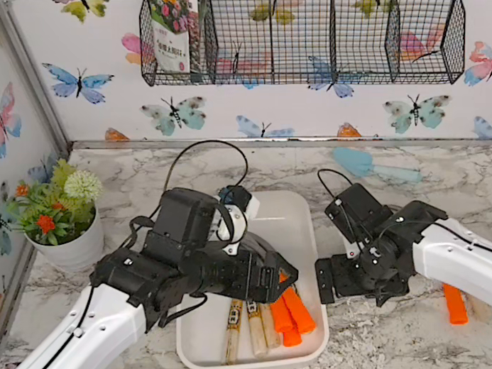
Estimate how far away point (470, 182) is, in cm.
116.2
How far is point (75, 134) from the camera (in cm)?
125.8
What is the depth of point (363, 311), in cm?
96.9
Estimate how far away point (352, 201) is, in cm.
70.3
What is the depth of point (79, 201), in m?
0.94
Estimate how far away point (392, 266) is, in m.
0.65
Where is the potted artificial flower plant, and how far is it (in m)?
(59, 220), 0.916 m
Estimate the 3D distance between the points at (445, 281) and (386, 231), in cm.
8.7
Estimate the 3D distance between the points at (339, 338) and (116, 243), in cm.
48.0
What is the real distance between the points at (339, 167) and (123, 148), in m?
0.51
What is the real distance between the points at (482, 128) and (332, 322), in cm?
61.7
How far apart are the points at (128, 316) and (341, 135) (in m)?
0.85
